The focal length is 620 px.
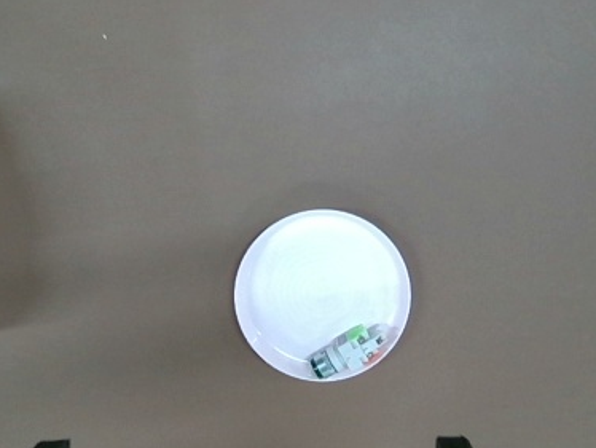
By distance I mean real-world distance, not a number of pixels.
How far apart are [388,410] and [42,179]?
0.449 m

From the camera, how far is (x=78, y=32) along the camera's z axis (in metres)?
0.628

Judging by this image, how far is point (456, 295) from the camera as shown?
66.1cm

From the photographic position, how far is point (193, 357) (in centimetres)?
67.3

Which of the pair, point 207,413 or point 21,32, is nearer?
point 21,32

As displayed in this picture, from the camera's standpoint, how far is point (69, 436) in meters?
0.687

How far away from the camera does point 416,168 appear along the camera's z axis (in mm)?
643

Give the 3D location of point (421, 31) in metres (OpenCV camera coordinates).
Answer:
(0.125, -0.195, 0.624)

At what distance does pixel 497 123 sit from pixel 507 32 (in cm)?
9.1

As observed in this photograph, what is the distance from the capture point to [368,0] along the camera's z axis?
0.621 meters

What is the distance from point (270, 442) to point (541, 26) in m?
0.527

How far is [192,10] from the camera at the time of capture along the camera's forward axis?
2.047 feet

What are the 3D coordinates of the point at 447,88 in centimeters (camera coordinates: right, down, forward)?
(15.3, -13.9, 63.2)

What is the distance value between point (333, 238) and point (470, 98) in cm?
20.1

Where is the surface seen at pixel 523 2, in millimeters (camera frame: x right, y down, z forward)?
(227, -223, 620)

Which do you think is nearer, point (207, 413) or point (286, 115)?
point (286, 115)

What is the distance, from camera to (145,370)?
2.217ft

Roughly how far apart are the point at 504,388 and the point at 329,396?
19.2 cm

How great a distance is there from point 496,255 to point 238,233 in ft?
0.902

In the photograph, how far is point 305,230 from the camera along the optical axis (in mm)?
648
